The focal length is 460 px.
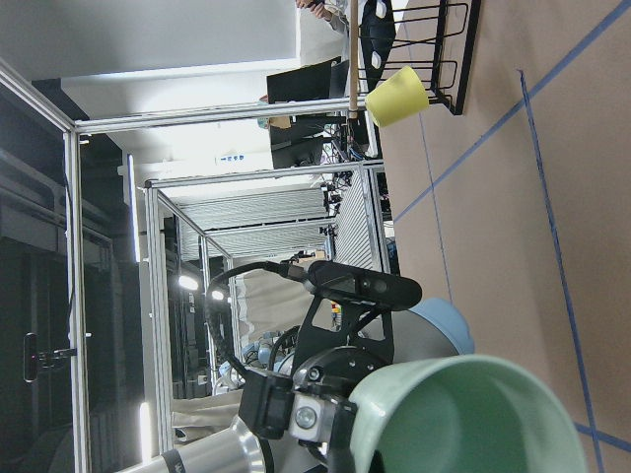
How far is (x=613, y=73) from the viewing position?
0.418 m

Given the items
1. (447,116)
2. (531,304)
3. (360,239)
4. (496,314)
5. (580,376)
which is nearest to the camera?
(580,376)

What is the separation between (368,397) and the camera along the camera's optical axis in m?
0.232

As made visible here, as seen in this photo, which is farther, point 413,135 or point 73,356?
point 73,356

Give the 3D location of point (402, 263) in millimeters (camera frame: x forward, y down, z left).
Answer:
(1296, 81, -245)

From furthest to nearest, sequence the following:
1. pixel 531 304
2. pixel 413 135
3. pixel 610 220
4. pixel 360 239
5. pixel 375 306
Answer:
pixel 360 239, pixel 413 135, pixel 531 304, pixel 610 220, pixel 375 306

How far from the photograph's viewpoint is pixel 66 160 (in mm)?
1303

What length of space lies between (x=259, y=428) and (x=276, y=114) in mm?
1220

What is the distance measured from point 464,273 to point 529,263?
237 millimetres

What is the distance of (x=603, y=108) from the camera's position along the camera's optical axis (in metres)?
0.436

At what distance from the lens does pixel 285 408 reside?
0.249 meters

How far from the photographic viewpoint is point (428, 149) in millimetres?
959

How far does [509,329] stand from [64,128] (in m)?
1.248

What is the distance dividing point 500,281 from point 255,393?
0.543 metres

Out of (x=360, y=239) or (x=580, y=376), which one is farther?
(x=360, y=239)

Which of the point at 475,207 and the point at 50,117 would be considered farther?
the point at 50,117

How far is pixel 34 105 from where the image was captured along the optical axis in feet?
3.870

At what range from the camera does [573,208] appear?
0.502m

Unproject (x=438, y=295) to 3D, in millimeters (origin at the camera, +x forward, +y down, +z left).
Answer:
(1004, 133, -268)

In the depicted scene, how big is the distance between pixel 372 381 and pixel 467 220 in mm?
604

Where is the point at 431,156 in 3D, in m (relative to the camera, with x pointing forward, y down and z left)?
(0.943, -0.163, -0.237)

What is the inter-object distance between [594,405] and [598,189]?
24.1cm

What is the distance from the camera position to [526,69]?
1.835ft
